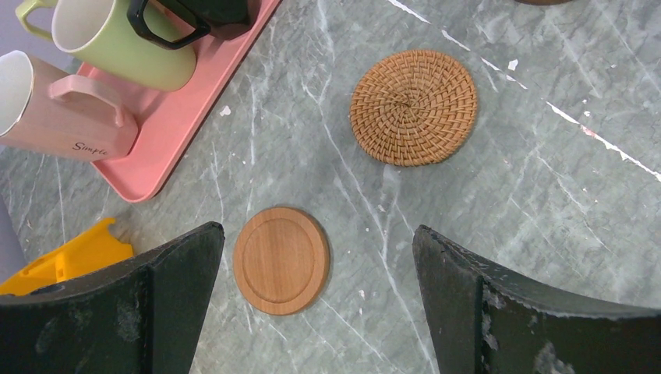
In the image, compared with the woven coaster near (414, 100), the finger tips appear lower.
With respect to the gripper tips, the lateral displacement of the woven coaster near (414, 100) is 71 millimetres right.
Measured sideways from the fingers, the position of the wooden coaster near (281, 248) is 35 millimetres left.
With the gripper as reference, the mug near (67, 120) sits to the left.
